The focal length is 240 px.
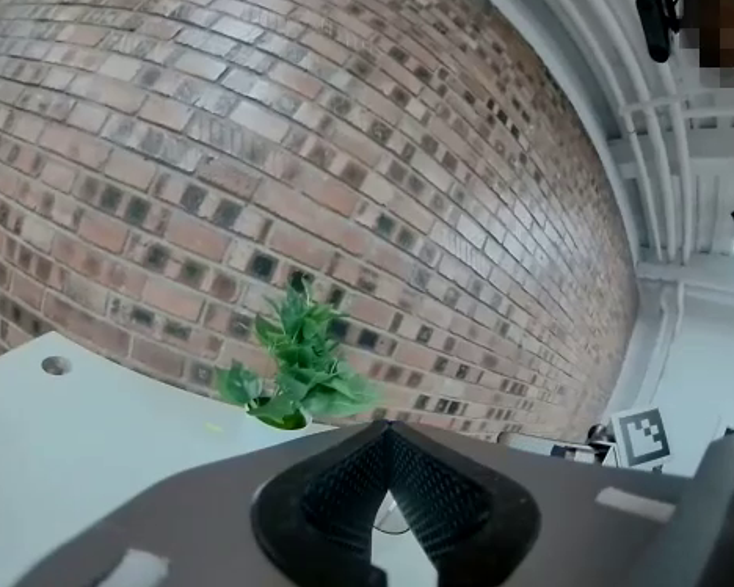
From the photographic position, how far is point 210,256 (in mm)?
395

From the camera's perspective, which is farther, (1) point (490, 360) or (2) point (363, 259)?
(1) point (490, 360)

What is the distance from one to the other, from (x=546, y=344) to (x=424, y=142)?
3.047 feet

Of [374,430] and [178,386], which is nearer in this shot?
[374,430]

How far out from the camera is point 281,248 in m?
0.44

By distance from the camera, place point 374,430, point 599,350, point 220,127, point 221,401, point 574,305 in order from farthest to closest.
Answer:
1. point 599,350
2. point 574,305
3. point 221,401
4. point 220,127
5. point 374,430

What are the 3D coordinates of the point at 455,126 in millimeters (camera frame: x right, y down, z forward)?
(229, -453, 543)

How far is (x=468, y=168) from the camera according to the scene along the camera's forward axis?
0.57 metres

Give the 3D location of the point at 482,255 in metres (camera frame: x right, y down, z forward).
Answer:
(0.327, -0.114, 0.628)

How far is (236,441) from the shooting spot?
13.70 inches

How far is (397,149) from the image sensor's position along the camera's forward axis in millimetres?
495

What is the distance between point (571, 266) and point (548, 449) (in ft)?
3.43

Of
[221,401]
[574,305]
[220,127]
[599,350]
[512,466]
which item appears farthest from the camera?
[599,350]

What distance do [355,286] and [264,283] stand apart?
184 millimetres

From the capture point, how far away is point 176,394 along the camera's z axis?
0.37m

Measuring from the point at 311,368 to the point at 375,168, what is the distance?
0.42m

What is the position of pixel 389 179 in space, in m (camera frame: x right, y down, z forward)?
(0.048, -0.253, 0.499)

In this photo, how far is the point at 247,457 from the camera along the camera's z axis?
70mm

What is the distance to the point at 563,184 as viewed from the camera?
0.77 m

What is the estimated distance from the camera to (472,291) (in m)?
0.63

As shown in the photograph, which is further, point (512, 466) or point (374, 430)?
point (374, 430)

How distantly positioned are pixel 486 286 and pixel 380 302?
350mm

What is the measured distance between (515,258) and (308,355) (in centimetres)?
70.3
